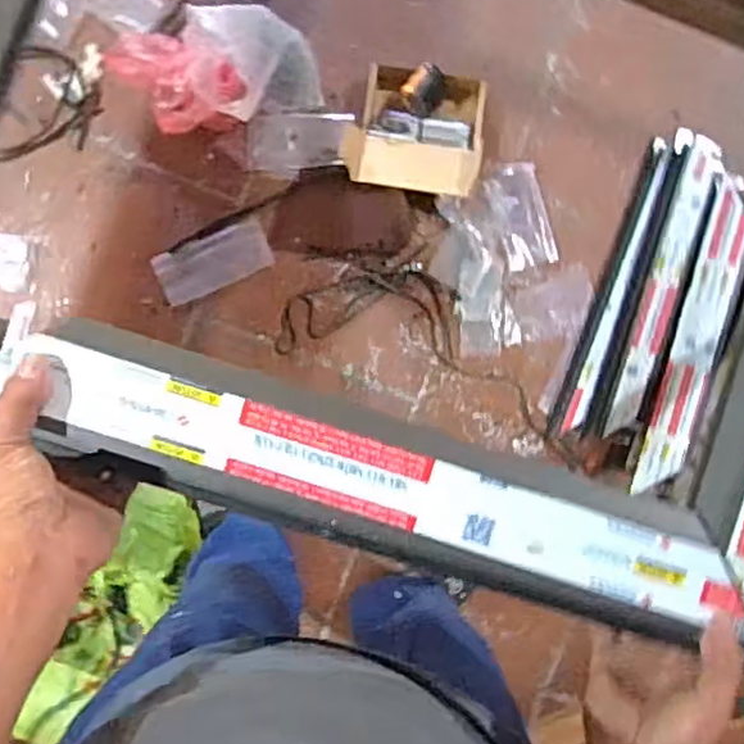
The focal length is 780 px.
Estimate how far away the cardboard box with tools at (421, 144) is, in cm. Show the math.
Endpoints: (342, 144), (484, 144)
Actual span ≈ 23.6 cm
Apparent span = 484 − 342 = 142 px
Distance from the camera = focal length × actual span ÷ apparent span = 780 × 23.6 ÷ 142 = 129.6 cm
